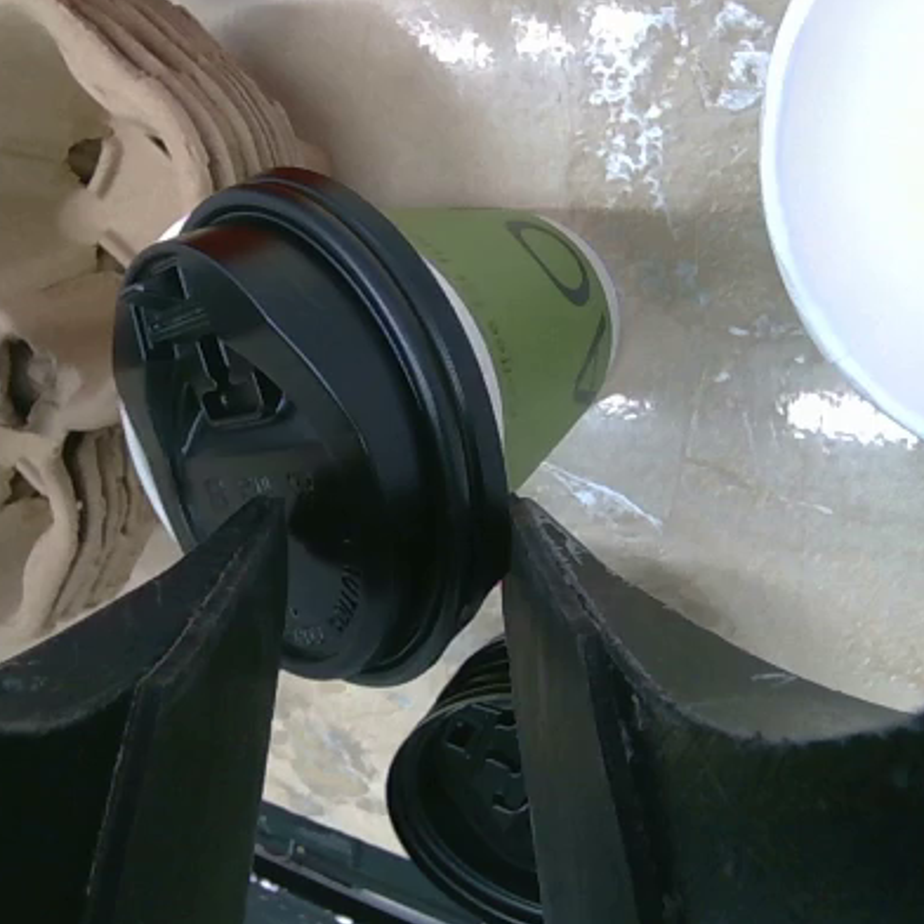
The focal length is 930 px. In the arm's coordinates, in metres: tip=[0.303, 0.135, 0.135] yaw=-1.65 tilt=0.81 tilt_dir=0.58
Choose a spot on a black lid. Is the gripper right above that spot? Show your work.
Black lid: at (309, 439)
Going straight down, the gripper lands at: (389, 517)
Error right in the picture ≈ -0.007 m
Error up in the picture ≈ 0.014 m
Picture right, in the arm's axes = (cos(yaw), sin(yaw)) = (cos(-1.65), sin(-1.65)) = (-0.079, -0.997)
Picture up, in the arm's axes = (-sin(yaw), cos(yaw)) = (0.997, -0.079)
Move = error right × picture right + error up × picture up = -0.007 × (-0.079, -0.997) + 0.014 × (0.997, -0.079) = (0.015, 0.006) m
Goal = tip + move = (0.303, 0.135) + (0.015, 0.006) = (0.318, 0.141) m
Length of the move = √(0.015² + 0.006²) = 0.016 m
Lined up (within 0.02 m)? 0.016 < 0.02, so yes
